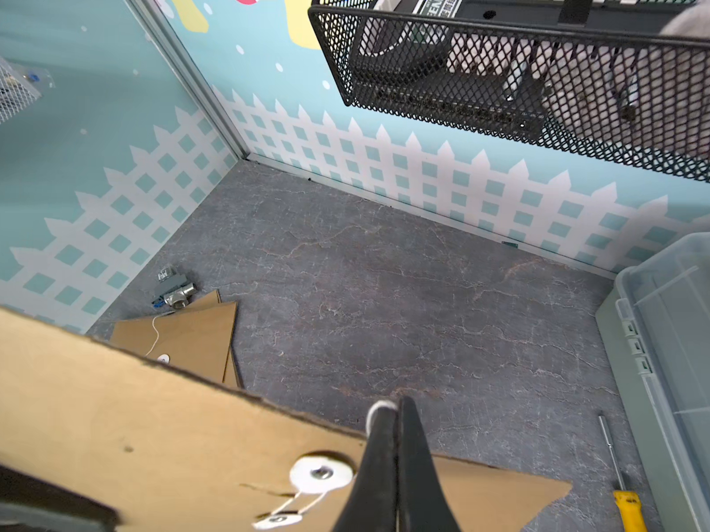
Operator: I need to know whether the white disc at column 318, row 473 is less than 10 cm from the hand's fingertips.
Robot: yes
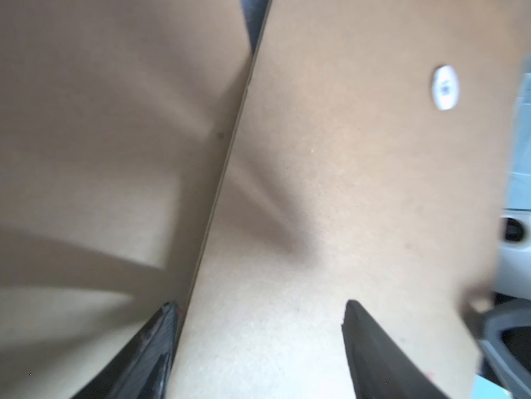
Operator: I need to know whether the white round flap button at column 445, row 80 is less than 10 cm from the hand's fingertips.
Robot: no
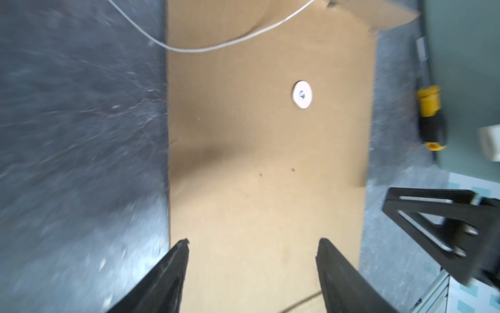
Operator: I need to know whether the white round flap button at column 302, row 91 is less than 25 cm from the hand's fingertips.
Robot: yes
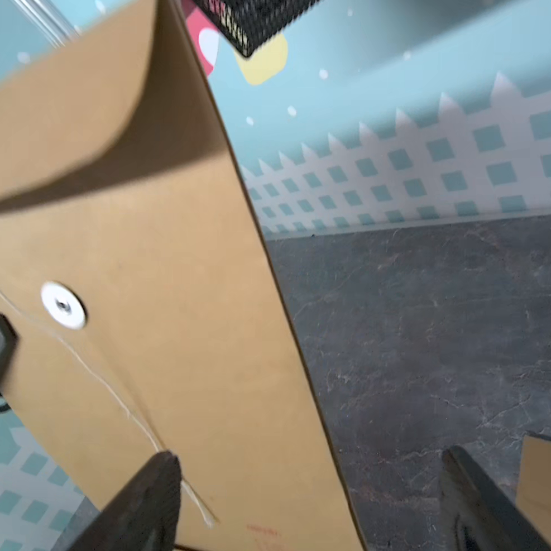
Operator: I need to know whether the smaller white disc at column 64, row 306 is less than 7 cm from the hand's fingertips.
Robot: no
